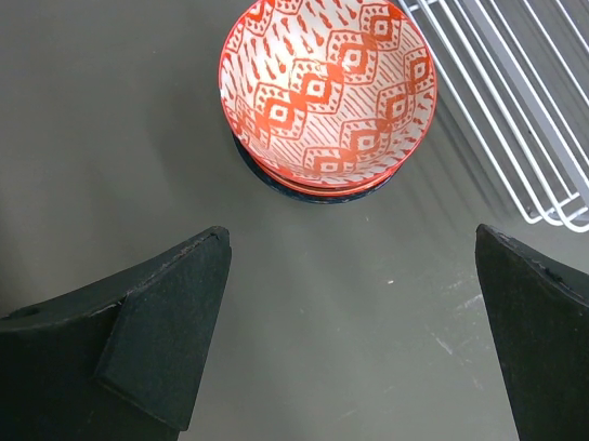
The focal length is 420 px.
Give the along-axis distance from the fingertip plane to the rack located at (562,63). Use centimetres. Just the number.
24.2

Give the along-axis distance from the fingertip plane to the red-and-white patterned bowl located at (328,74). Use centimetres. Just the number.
14.7

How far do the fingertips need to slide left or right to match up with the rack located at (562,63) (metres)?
0.188 to the right

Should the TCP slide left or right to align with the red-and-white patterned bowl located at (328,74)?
left

